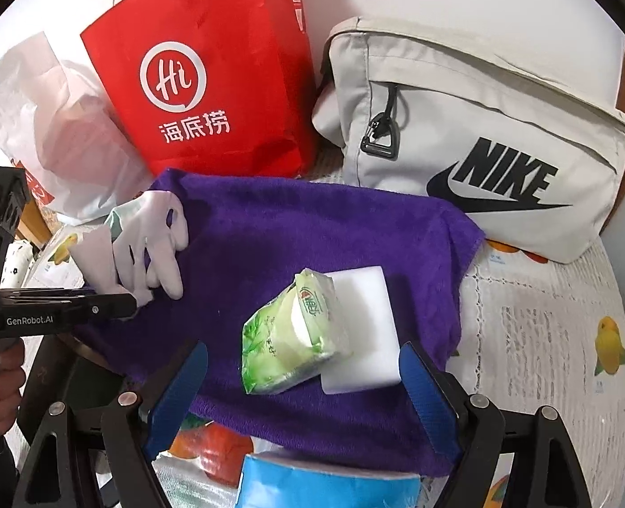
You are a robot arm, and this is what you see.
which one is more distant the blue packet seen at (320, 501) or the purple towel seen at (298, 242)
purple towel
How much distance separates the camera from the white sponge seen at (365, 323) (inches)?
6.5
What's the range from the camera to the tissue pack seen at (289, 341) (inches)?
5.6
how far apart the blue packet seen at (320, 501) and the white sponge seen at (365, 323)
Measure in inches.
4.2
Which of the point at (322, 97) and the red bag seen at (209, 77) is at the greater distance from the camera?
point at (322, 97)
